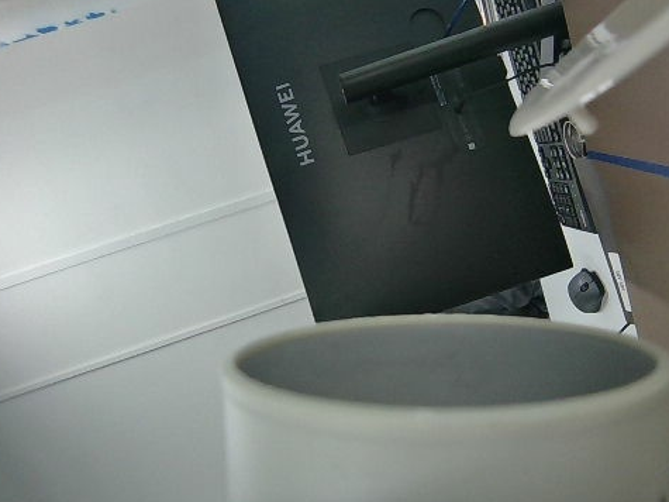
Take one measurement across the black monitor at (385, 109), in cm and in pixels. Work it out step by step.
True span ≈ 31.4 cm
Endpoints: (263, 149), (504, 72)
Span in the image = √((504 − 263)² + (149 − 72)²) = 253 px
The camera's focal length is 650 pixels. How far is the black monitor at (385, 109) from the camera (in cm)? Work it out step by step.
Distance from the camera = focal length × true span / span in the image = 650 × 31.4 / 253 = 80.7 cm
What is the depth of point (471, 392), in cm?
16.4
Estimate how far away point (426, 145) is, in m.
0.79
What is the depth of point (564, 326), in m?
0.15
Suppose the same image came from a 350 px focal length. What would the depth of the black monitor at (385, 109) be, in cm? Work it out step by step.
Distance from the camera = focal length × true span / span in the image = 350 × 31.4 / 253 = 43.4 cm
